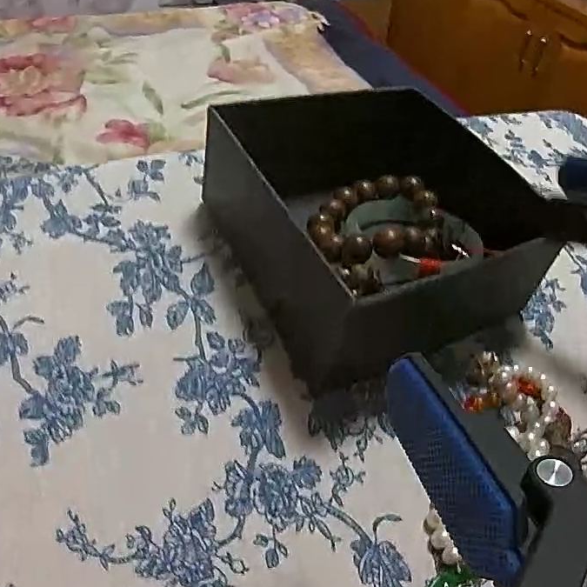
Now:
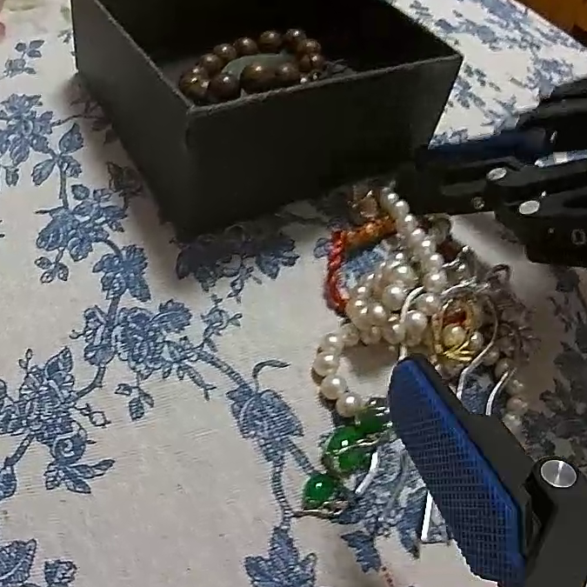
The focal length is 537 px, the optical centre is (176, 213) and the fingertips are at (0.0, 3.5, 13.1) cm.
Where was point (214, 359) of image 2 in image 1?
[340, 513]
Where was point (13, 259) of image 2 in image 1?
[153, 407]
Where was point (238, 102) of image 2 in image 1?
[396, 295]
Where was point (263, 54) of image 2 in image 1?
[381, 200]
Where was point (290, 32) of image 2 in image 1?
[408, 179]
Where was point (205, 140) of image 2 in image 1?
[361, 326]
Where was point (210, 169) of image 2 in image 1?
[356, 346]
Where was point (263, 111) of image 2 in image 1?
[412, 300]
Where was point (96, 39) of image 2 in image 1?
[232, 180]
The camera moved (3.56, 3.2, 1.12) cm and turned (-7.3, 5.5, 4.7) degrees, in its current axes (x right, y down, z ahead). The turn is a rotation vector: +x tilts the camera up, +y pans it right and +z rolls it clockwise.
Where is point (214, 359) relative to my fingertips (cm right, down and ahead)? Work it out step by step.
Same point in image 1: (340, 513)
Lens distortion: too large to triangulate
Depth ≈ 16.0 cm
Right of the camera ≈ 1.1 cm
Down from the camera ≈ 4.5 cm
Offset = (right, down, depth) - fingertips = (1.1, 4.5, 16.0) - (0.0, 3.5, 13.1) = (1.1, 1.0, 2.9) cm
Is that point where the fingertips would close? no
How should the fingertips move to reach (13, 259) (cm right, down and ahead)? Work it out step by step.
Same point in image 1: (153, 407)
Lens distortion: small
Without the rotation = (153, 407) rotated by (7.3, -5.5, -4.7) degrees = (116, 337)
Shift in x = 116 - 13 = 103 px
Pixels from centre = 116 - 176 = -60 px
Depth = (focal length · move right - pixels from centre · move ahead) / shift = (537 · 3.56 - (-60) · 1.12) / 103 = (1911.72 - (-67.2)) / 103 = 1978.92 / 103 = 19.2 cm
Right of the camera ≈ -6.1 cm
Down from the camera ≈ 1.7 cm
Offset = (right, down, depth) - fingertips = (-6.1, 1.7, 19.2) - (0.0, 3.5, 13.1) = (-6.1, -1.8, 6.1) cm
Is that point where the fingertips would close? no
